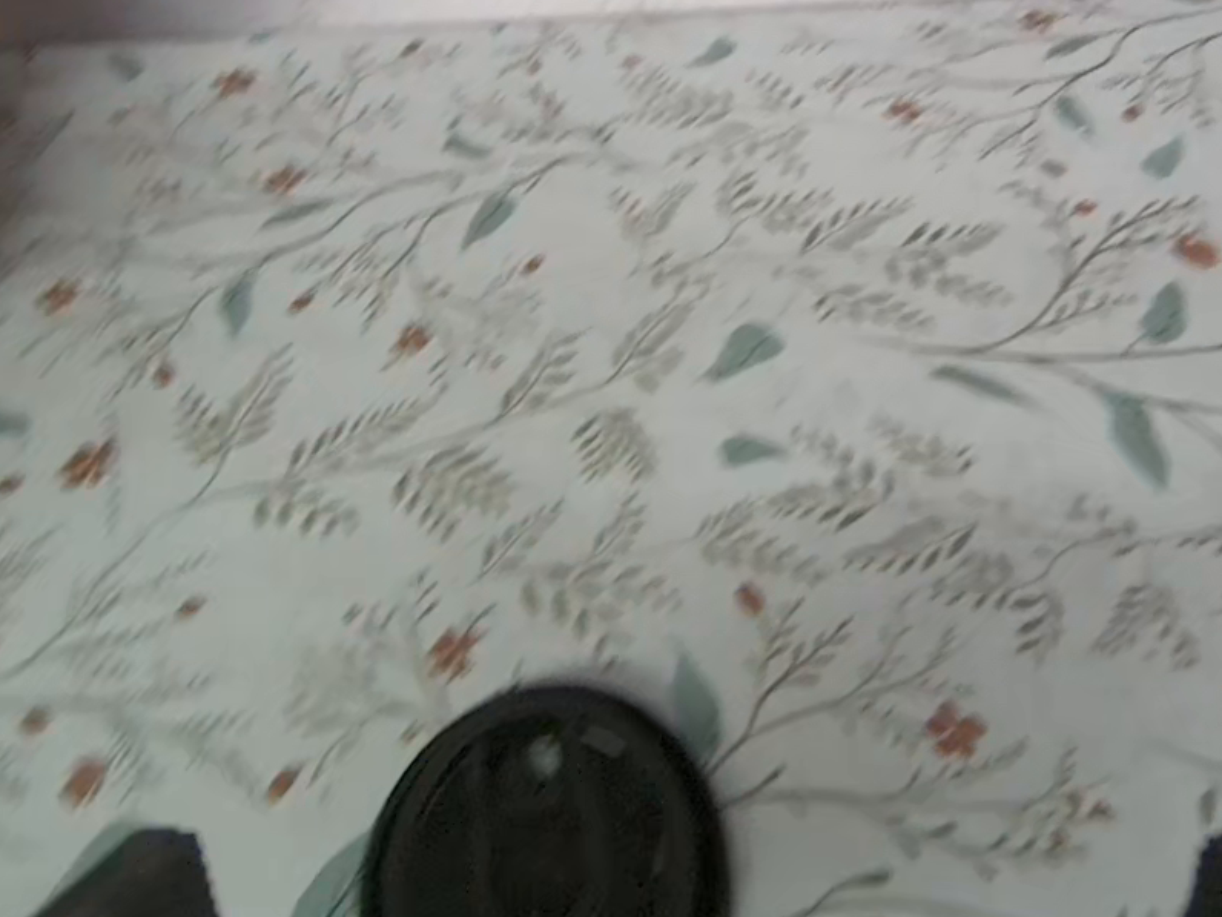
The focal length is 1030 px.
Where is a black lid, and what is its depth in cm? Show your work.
Pixel: (542, 870)
Opposite edges: (359, 902), (728, 902)
Span in the image = 728 − 359 = 369 px
Real span ≈ 8.7 cm
Depth = focal length × real span / span in the image = 1030 × 8.7 / 369 = 24.3 cm
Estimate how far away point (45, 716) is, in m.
0.285
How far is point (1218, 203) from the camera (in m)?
0.402
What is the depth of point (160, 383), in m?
0.360
